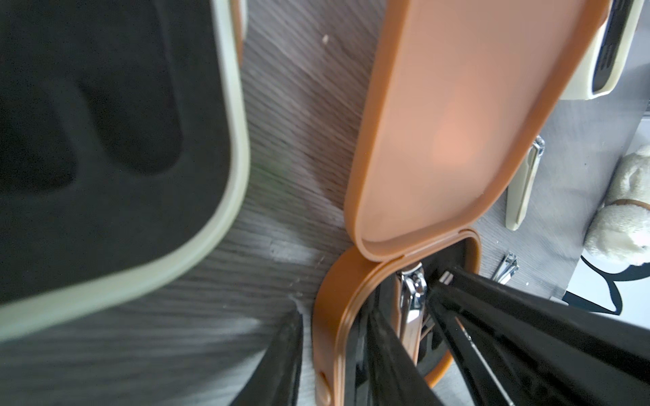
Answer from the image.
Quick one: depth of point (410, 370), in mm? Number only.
63
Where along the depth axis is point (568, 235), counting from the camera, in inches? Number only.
15.5
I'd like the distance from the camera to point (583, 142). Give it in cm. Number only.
28.9
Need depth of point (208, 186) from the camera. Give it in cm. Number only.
5.1
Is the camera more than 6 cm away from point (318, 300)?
yes
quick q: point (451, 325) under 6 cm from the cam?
no
